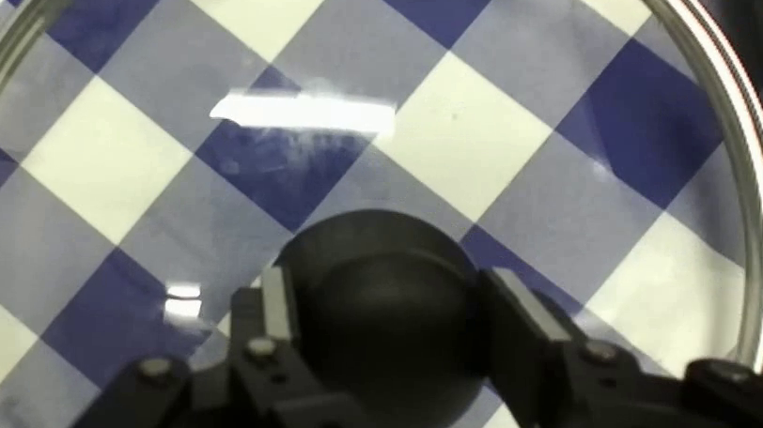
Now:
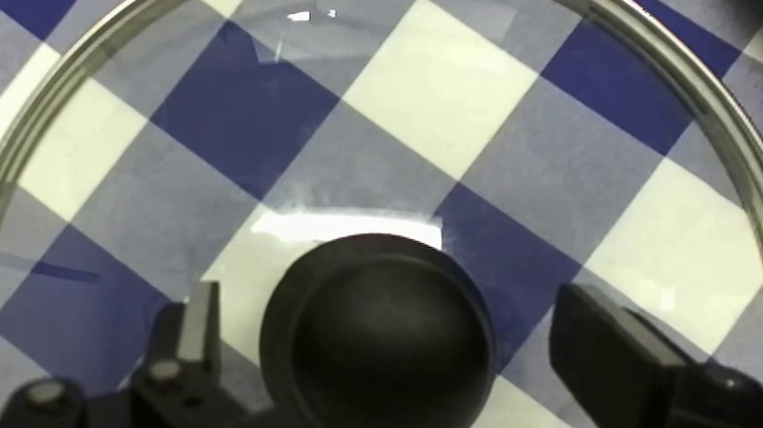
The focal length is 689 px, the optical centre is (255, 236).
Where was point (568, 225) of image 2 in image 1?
[569, 268]
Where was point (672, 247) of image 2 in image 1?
[665, 292]
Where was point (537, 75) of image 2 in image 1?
[552, 130]
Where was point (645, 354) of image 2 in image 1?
on the gripper
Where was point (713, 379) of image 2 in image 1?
on the gripper
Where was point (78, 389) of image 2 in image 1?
on the gripper
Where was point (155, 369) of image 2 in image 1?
on the gripper
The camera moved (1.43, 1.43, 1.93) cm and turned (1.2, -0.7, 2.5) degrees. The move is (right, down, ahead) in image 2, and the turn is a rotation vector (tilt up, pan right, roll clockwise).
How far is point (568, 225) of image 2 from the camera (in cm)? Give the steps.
Match in image 1: (569, 268)
Lens distortion: small
Without the rotation = (569, 268) rotated by (-1.2, 0.7, -2.5) degrees = (581, 269)
Parallax in y = 269 - 225 = 44 px
Pixels from centre = 269 - 236 = 33 px
Depth = (focal length · move down - pixels from centre · move ahead) / parallax = (689 · 1.43 - 33 · 1.93) / 44 = (985.27 - 63.69) / 44 = 921.58 / 44 = 20.9 cm
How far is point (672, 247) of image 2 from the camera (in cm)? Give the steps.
Match in image 1: (665, 292)
Lens distortion: small
Without the rotation = (665, 292) rotated by (-1.2, 0.7, -2.5) degrees = (680, 289)
Parallax in y = 289 - 247 = 42 px
Pixels from centre = 289 - 236 = 53 px
Depth = (focal length · move down - pixels from centre · move ahead) / parallax = (689 · 1.43 - 53 · 1.93) / 42 = (985.27 - 102.29) / 42 = 882.98 / 42 = 21.0 cm
